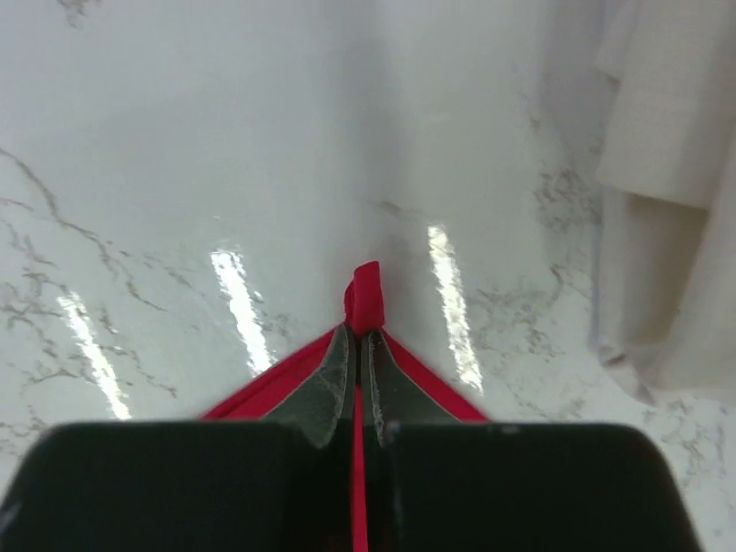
Q: Camera distance of the cream-white cloth at 667,230? Roughly is fine. Don't use digits.
A: one hundred six millimetres
Q: Judging from the image, how far is the cream-white cloth at 667,230 from the surface at 706,119? Roughly is fine. Don't use digits.
A: twenty-seven millimetres
Q: Is the surface at 546,208 less than 300 millimetres away from where the picture was taken? Write 1 for yes and 0 for no.
A: 1
Q: What's the depth of the surface at 96,198 in this frame? Roughly is fine. Don't use digits.
A: one hundred forty-two millimetres
